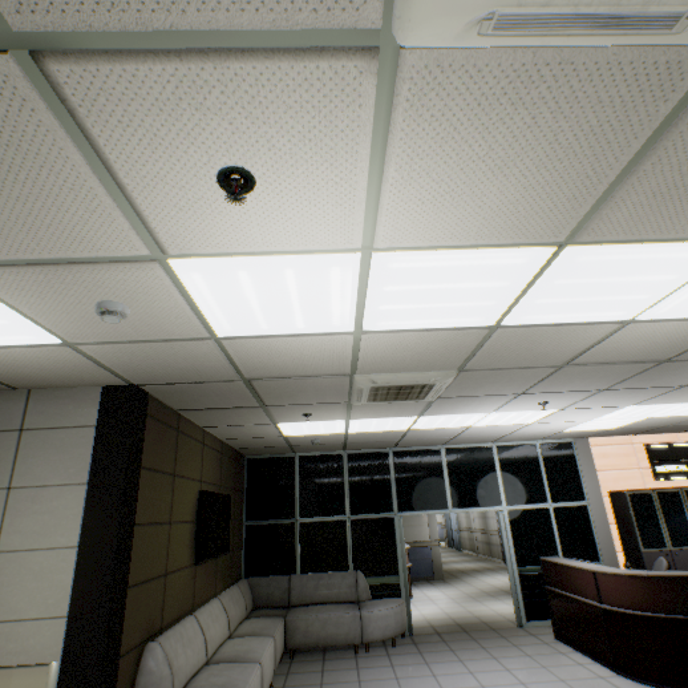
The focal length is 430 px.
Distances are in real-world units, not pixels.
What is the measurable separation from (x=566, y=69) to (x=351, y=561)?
819 centimetres

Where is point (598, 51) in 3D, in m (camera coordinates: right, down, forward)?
(0.73, -0.84, 1.24)

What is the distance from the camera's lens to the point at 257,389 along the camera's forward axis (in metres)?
4.23

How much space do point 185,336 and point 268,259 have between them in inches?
45.2

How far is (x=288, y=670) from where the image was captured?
6.07 meters

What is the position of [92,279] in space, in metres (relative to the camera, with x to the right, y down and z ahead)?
(-1.30, -0.33, 2.22)

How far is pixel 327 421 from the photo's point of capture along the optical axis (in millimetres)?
5841

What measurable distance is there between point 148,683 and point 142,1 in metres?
4.63

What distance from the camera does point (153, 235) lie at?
1.91 meters

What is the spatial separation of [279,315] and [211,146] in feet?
4.36

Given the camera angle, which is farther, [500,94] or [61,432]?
[61,432]

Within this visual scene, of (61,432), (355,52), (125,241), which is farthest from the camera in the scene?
(61,432)

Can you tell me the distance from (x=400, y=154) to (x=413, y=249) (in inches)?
24.8

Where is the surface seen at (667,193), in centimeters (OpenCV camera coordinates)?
(138, -64, 182)

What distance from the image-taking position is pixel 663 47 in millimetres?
1235

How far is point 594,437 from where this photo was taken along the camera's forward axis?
8.76m

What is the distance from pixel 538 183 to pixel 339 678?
656 centimetres

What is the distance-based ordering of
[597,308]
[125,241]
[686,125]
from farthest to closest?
[597,308] > [125,241] > [686,125]

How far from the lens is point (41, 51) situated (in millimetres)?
1180

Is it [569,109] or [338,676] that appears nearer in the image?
[569,109]

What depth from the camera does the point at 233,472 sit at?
747cm

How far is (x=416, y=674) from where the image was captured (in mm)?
5616

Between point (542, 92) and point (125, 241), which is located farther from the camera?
point (125, 241)
